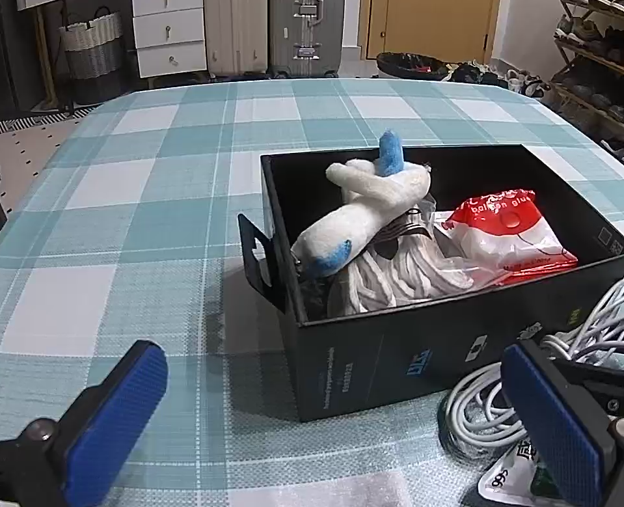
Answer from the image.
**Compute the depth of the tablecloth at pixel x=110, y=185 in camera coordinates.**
0.322 meters

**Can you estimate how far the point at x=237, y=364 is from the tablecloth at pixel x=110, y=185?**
0.221 meters

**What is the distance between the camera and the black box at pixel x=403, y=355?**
0.151 meters

